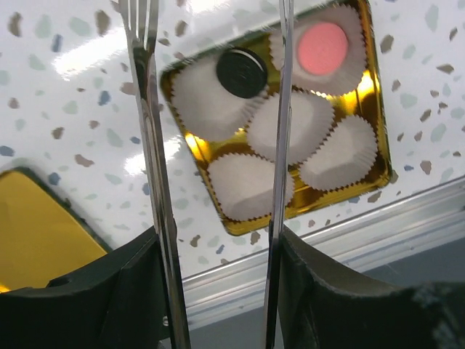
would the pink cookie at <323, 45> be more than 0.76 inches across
Yep.
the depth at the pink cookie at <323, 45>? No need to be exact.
10 inches.
